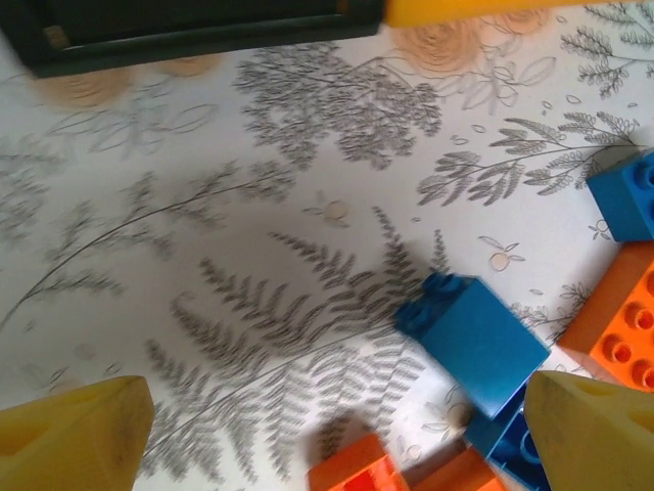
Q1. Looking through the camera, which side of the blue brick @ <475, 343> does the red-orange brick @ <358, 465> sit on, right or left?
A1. left

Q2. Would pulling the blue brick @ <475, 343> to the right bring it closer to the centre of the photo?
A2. no

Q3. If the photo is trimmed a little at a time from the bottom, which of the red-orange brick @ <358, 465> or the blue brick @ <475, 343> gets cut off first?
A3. the red-orange brick

